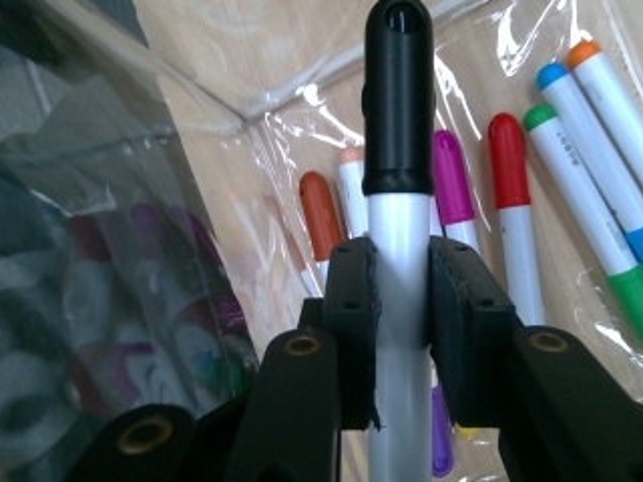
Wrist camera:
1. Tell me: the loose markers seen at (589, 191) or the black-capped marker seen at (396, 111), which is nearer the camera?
black-capped marker
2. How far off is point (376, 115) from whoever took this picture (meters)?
0.100
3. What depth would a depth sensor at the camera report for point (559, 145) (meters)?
0.197
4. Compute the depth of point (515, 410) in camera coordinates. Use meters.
0.069
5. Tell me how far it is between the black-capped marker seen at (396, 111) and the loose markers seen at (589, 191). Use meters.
0.146
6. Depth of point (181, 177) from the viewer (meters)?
0.260
